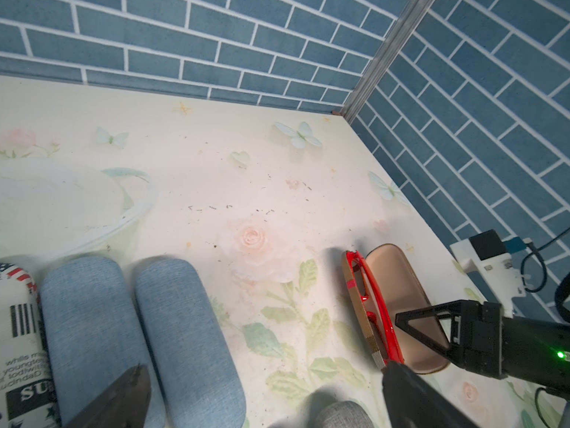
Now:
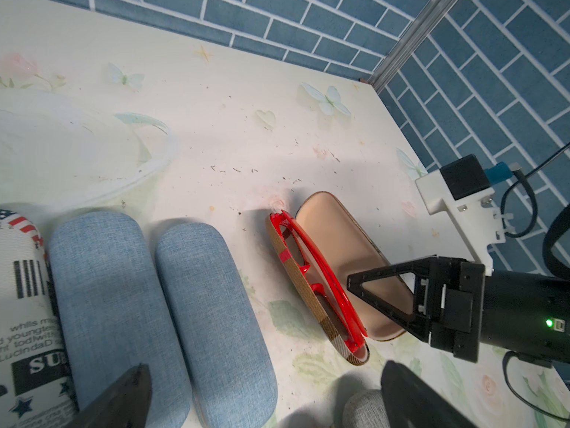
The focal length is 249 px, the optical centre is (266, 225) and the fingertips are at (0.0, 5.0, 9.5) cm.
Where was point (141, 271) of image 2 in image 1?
[120, 305]
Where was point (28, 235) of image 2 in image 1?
[23, 283]
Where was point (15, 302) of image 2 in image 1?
[11, 340]
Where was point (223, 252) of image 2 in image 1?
[195, 283]
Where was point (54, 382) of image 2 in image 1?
[42, 408]
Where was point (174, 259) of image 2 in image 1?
[150, 293]
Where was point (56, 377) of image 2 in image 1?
[44, 403]
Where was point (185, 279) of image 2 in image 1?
[158, 310]
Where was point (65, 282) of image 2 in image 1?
[53, 321]
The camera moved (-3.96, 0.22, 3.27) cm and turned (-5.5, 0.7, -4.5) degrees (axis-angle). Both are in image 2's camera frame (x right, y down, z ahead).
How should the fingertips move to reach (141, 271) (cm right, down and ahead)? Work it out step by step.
In image 1: (120, 305)
Lens distortion: small
Corrected for the turn = (120, 305) rotated by (5.5, -0.7, 4.5) degrees = (115, 268)
Disparity in x = 115 - 141 = -26 px
Pixels from centre = 115 - 266 = -151 px
Depth = (focal length * move right - pixels from centre * move ahead) / disparity = (249 * (-3.96) - (-151) * 3.27) / (-26) = (-986.04 - (-493.77)) / (-26) = -492.27 / (-26) = 18.9 cm
Right of the camera ≈ -9.4 cm
Down from the camera ≈ 3.2 cm
From the fingertips = (right, down, depth) - fingertips = (-9.4, 3.2, 18.9) - (0.0, 5.0, 9.5) = (-9.4, -1.8, 9.4) cm
Would closing now pinch that exact spot? no
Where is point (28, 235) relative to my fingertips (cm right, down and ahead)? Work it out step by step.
In image 1: (23, 283)
Lens distortion: small
Corrected for the turn = (23, 283) rotated by (5.5, -0.7, 4.5) degrees = (18, 240)
Disparity in x = 18 - 28 = -10 px
Pixels from centre = 18 - 266 = -248 px
Depth = (focal length * move right - pixels from centre * move ahead) / disparity = (249 * (-3.96) - (-248) * 3.27) / (-10) = (-986.04 - (-810.96)) / (-10) = -175.08 / (-10) = 17.5 cm
Right of the camera = (x - centre x) * depth / focal length = (28 - 266) * 17.5 / 249 = -16.7 cm
Down from the camera = (y - centre y) * depth / focal length = (235 - 225) * 17.5 / 249 = 0.7 cm
From the fingertips = (right, down, depth) - fingertips = (-16.7, 0.7, 17.5) - (0.0, 5.0, 9.5) = (-16.7, -4.3, 8.0) cm
Would closing now pinch that exact spot? no
